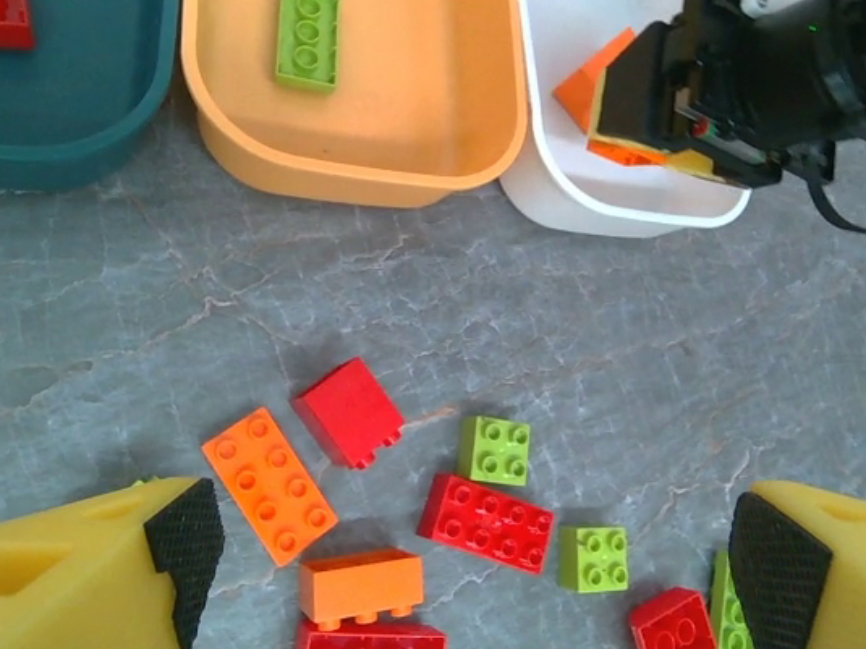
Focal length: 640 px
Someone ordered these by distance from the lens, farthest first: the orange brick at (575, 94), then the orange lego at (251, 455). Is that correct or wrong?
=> correct
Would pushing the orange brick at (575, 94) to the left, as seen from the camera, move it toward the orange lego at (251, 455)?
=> yes
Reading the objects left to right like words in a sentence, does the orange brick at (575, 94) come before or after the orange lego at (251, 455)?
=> after
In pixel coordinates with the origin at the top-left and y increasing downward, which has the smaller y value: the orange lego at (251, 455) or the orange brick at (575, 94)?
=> the orange brick
